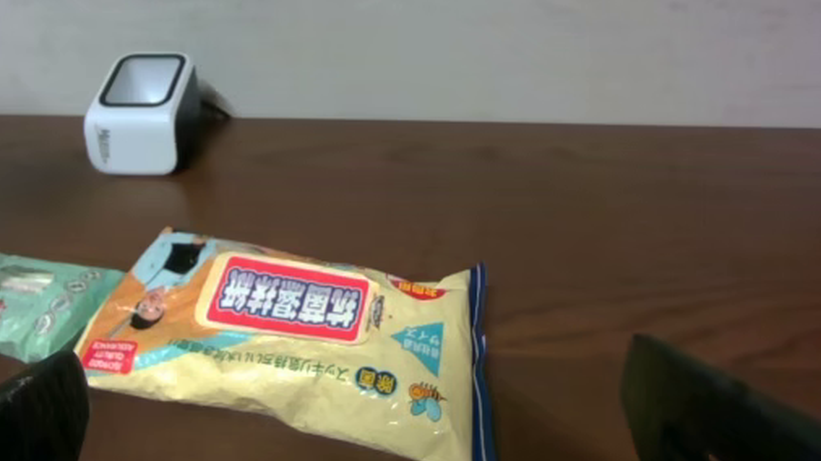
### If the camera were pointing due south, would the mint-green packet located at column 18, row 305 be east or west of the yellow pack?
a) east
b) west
a

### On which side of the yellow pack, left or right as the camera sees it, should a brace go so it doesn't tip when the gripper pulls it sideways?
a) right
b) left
a

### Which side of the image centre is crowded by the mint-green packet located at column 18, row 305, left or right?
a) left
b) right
a

